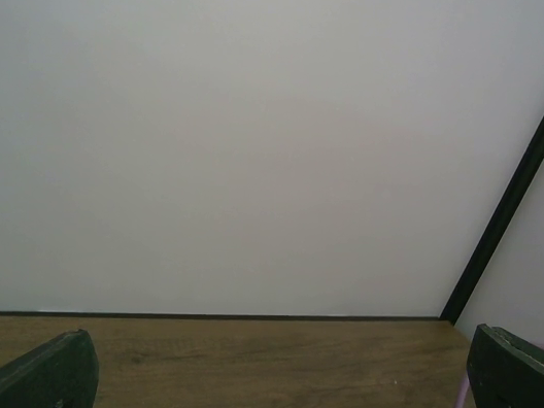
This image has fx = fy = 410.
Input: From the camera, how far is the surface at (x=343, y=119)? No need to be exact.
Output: Looking through the camera, the surface at (x=343, y=119) is about 27 in away.
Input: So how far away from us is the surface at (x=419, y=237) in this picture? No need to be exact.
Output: Relative to the camera, the surface at (x=419, y=237) sits at a depth of 34 in.
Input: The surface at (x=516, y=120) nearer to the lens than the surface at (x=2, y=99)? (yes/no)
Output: no
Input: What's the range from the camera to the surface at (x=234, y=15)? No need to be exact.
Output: The distance from the camera to the surface at (x=234, y=15) is 22 in.
